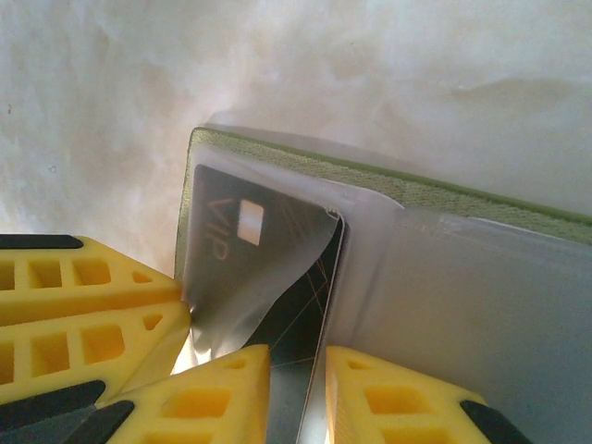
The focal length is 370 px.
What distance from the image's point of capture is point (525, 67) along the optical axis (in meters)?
0.070

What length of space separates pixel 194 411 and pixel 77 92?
6.05 inches

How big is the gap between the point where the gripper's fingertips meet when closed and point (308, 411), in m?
0.014

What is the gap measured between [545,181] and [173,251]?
0.116m

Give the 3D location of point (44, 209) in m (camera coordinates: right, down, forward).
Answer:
(-0.134, -0.009, 0.192)

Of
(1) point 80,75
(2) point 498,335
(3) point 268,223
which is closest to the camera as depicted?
(2) point 498,335

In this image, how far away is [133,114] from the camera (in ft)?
0.461

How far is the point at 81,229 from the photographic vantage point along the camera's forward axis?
6.81 inches

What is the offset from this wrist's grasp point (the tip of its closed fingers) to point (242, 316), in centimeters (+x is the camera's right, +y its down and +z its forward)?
(-1.6, -0.9, 1.1)

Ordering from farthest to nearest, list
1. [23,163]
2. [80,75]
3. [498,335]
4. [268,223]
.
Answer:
[23,163]
[80,75]
[268,223]
[498,335]

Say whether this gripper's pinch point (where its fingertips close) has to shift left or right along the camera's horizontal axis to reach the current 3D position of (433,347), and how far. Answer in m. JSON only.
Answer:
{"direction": "right", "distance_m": 0.030}

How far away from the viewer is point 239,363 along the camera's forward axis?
8.0 cm

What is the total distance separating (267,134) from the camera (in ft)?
0.347

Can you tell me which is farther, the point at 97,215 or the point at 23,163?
the point at 23,163

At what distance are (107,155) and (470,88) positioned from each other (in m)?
0.140

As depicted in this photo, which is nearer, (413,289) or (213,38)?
(413,289)

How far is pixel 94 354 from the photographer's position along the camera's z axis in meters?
0.098

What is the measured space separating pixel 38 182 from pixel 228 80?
14.4 centimetres

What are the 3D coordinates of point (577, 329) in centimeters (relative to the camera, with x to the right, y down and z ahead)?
(5.3, 1.9, 6.7)

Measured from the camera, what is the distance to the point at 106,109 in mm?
150

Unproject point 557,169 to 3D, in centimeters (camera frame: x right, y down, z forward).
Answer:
(5.0, -1.1, 6.9)

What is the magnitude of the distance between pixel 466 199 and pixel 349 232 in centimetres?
2.6

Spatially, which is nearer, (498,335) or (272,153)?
(498,335)

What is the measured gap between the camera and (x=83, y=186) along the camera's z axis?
0.167 meters

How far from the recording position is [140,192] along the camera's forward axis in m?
0.143

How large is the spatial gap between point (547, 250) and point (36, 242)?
0.133 metres

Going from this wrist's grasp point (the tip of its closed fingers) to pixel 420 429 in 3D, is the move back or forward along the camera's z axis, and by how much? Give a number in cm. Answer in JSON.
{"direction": "back", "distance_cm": 3.5}
